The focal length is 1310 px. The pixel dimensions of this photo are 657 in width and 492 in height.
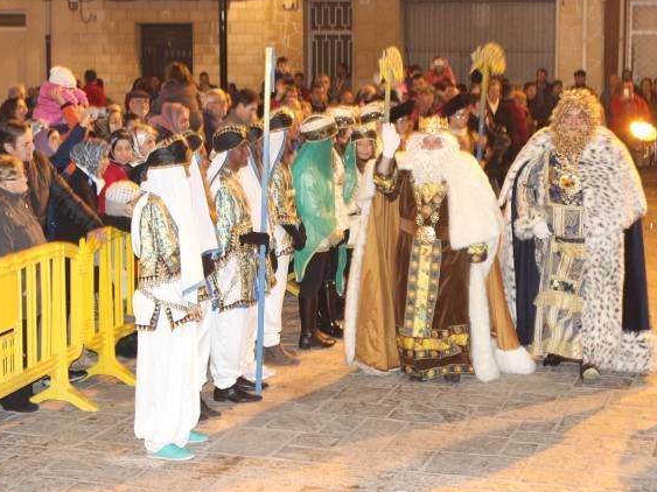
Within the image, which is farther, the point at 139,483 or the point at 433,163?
the point at 433,163

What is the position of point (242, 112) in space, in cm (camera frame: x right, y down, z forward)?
(-65, -100, 988)

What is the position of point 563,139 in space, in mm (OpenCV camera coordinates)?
(1583, -721, 8802)

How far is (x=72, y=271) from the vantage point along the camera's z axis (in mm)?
8201

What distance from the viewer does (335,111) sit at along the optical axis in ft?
33.9

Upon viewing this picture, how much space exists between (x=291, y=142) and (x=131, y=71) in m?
17.3

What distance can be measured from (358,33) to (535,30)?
3.43 m

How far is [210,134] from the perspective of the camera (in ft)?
36.7

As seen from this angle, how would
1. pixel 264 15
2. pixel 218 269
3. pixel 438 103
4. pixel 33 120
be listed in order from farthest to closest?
pixel 264 15 > pixel 438 103 > pixel 33 120 > pixel 218 269

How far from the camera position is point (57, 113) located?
1167 centimetres

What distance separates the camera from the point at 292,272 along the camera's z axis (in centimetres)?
1091

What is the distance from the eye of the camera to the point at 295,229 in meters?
9.04

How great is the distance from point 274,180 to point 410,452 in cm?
255

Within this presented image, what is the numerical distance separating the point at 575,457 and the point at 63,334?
10.5 feet

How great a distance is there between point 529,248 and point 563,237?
32cm

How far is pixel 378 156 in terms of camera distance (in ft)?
28.9

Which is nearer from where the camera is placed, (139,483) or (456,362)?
(139,483)

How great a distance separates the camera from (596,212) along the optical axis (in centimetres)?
877

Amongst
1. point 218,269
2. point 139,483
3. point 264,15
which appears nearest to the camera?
point 139,483

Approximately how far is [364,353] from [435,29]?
17648 millimetres

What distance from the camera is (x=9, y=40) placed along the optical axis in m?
27.8

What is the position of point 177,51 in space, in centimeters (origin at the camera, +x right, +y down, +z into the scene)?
(-305, -394, 2670)

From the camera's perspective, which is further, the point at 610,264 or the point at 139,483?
the point at 610,264
